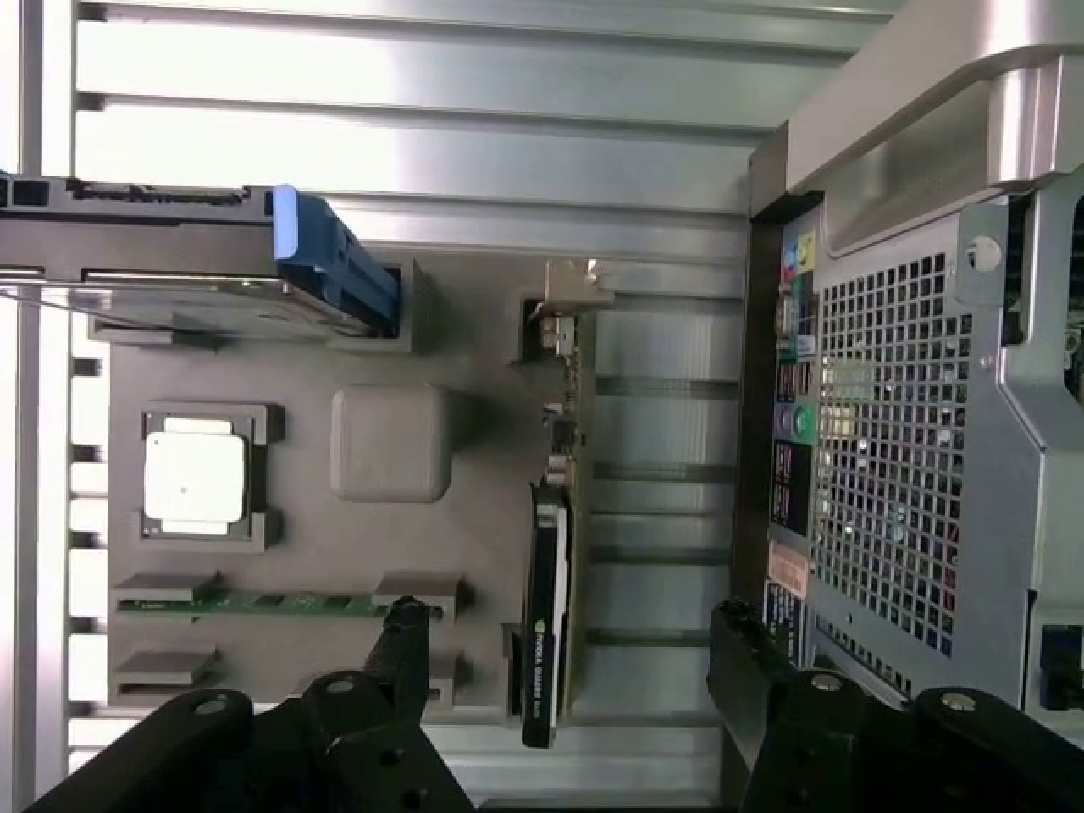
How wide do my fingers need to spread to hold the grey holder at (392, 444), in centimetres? 2.9 cm.
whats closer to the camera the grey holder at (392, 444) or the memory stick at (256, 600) The grey holder.
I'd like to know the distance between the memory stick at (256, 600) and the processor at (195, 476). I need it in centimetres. 6.0 cm.
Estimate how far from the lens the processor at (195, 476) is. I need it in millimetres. 284 mm.
